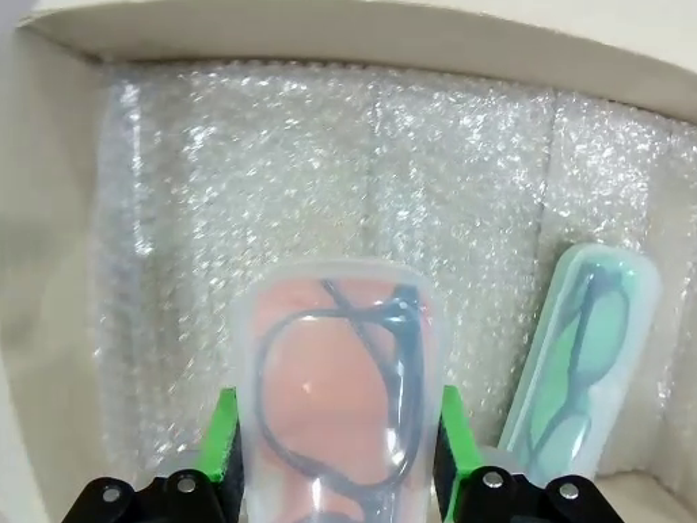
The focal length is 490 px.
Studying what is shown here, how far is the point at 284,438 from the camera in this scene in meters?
0.127

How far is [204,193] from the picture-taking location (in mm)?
223

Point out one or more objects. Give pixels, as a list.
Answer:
- pale pink glasses case (338, 413)
- mint-green glasses case (581, 350)

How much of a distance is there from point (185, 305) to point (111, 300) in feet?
0.121

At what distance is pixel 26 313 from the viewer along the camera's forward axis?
0.153 meters

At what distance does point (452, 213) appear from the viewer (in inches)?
9.22

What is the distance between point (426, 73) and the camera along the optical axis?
21.5 centimetres

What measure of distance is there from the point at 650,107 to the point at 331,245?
18.2 centimetres

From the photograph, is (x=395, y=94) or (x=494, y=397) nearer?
(x=395, y=94)

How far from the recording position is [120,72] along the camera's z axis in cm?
19.2

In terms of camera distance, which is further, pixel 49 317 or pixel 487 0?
pixel 49 317

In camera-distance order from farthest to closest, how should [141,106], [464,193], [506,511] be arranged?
[464,193]
[141,106]
[506,511]

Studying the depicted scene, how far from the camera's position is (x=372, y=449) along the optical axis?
0.415 ft

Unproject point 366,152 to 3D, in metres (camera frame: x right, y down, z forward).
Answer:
(0.008, -0.051, 0.225)

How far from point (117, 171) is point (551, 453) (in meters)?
0.259

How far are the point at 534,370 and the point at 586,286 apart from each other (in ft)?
0.163

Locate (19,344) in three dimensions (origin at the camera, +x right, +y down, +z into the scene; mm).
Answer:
(-119, 28, 148)

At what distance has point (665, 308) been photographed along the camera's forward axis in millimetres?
252
